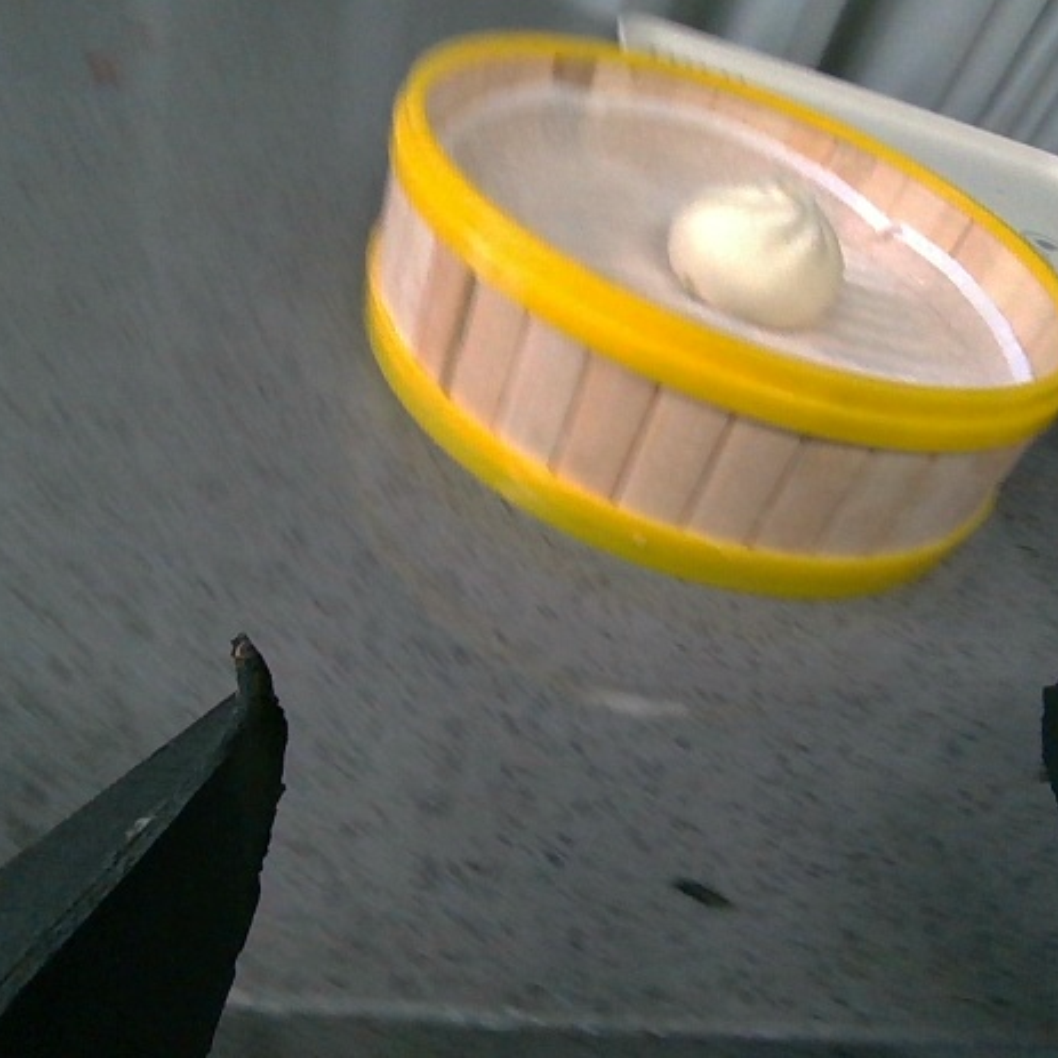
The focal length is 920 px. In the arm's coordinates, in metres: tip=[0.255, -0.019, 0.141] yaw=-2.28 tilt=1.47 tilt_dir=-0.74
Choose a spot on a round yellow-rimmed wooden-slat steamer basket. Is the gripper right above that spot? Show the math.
Round yellow-rimmed wooden-slat steamer basket: at (622, 439)
Going straight down, the gripper lands at: (502, 1026)
Error right in the image ≈ 0.012 m
Error up in the image ≈ 0.115 m
Image right, in the arm's axes = (cos(yaw), sin(yaw)) = (cos(-2.28), sin(-2.28)) = (-0.651, -0.759)
Image up, in the arm's axes = (-sin(yaw), cos(yaw)) = (0.759, -0.651)
Move = error right × image right + error up × image up = 0.012 × (-0.651, -0.759) + 0.115 × (0.759, -0.651) = (0.079, -0.084) m
New position = tip + move = (0.255, -0.019) + (0.079, -0.084) = (0.334, -0.103) m
Length of the move = √(0.079² + (-0.084)²) = 0.115 m
Lined up (within 0.02 m)? 0.115 ≥ 0.02, so no
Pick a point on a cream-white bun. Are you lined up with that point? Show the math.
Cream-white bun: at (757, 250)
Going straight down, the gripper lands at: (502, 1026)
Error right in the image ≈ 0.049 m
Error up in the image ≈ 0.200 m
Image right, in the arm's axes = (cos(yaw), sin(yaw)) = (cos(-2.28), sin(-2.28)) = (-0.651, -0.759)
Image up, in the arm's axes = (-sin(yaw), cos(yaw)) = (0.759, -0.651)
Move = error right × image right + error up × image up = 0.049 × (-0.651, -0.759) + 0.200 × (0.759, -0.651) = (0.120, -0.167) m
New position = tip + move = (0.255, -0.019) + (0.120, -0.167) = (0.375, -0.186) m
Length of the move = √(0.120² + (-0.167)²) = 0.206 m
Lined up (within 0.02 m)? 0.206 ≥ 0.02, so no
